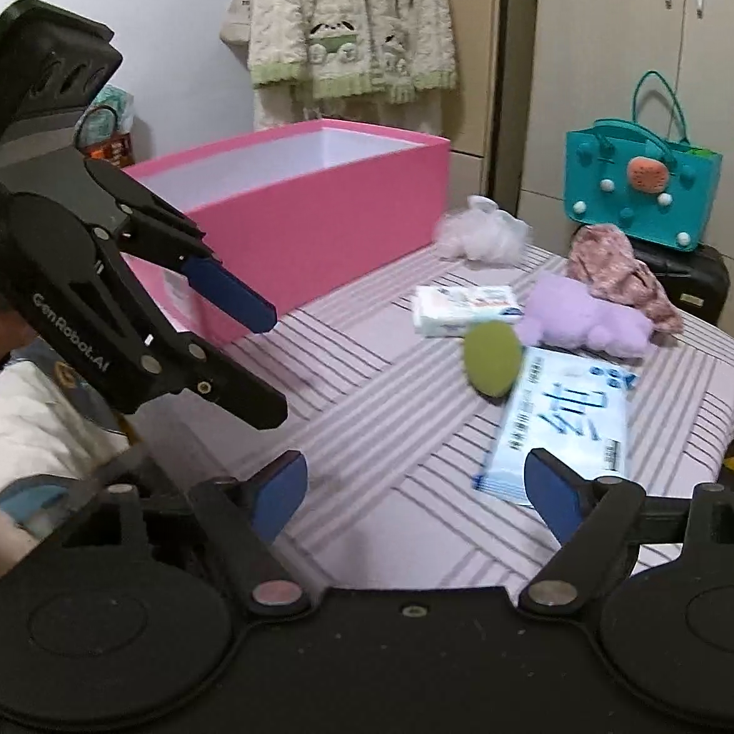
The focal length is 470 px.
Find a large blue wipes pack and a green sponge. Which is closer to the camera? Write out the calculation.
Large blue wipes pack: at (564, 422), depth ≈ 25.2 cm
Green sponge: at (492, 359), depth ≈ 28.1 cm
Depths: 25.2 < 28.1
Answer: large blue wipes pack
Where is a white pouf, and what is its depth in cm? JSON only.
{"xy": [486, 234], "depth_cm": 41.2}
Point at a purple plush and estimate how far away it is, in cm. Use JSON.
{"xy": [583, 319], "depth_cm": 31.6}
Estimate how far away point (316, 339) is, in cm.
33.3
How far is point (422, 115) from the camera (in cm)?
119.6
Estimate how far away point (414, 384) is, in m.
0.299
